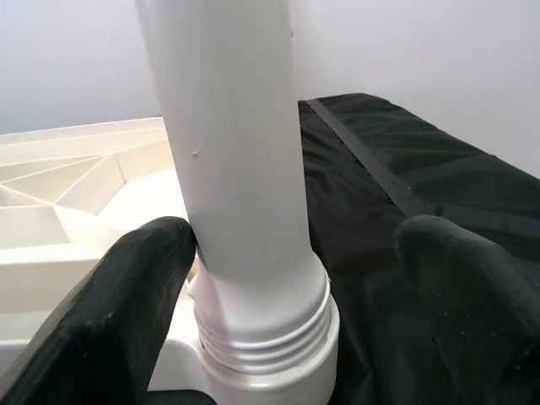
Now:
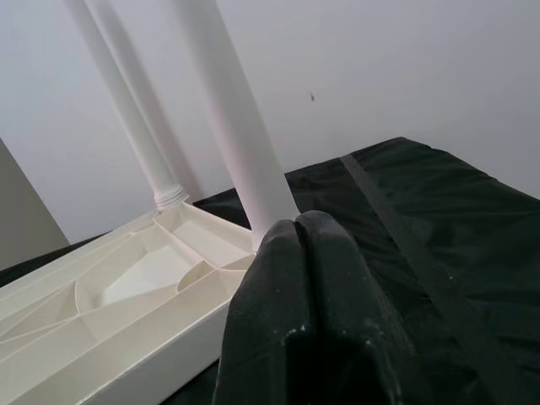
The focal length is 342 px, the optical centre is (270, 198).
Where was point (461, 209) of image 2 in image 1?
[416, 146]
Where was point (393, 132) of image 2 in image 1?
[358, 84]
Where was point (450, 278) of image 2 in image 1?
[409, 188]
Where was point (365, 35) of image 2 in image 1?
out of view
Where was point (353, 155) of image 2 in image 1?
[318, 100]
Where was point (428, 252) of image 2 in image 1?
[390, 172]
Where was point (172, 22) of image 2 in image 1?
out of view
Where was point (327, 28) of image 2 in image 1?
out of view
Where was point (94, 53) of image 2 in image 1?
out of view
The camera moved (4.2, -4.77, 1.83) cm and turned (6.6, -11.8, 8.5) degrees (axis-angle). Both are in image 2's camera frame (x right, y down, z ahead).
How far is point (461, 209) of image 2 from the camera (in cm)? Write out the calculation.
Match in image 1: (416, 146)
Lens distortion: small
Corrected for the turn = (416, 146) rotated by (-6.6, 11.8, -8.5) degrees = (498, 153)
Disparity in y = 153 − 209 = -56 px
Pixels from centre = 153 − 198 = -45 px
Depth = (focal length × move down − pixels from centre × move ahead) ÷ disparity = (342 × (-4.77) − (-45) × 1.83) ÷ (-56) = (-1631.34 − (-82.35)) ÷ (-56) = -1548.99 ÷ (-56) = 27.7 cm
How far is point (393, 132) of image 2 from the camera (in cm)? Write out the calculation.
Match in image 1: (358, 84)
Lens distortion: small
Corrected for the turn = (358, 84) rotated by (-6.6, 11.8, -8.5) degrees = (417, 102)
Disparity in y = 102 − 132 = -30 px
Pixels from centre = 102 − 198 = -96 px
Depth = (focal length × move down − pixels from centre × move ahead) ÷ disparity = (342 × (-4.77) − (-96) × 1.83) ÷ (-30) = (-1631.34 − (-175.68)) ÷ (-30) = -1455.66 ÷ (-30) = 48.5 cm
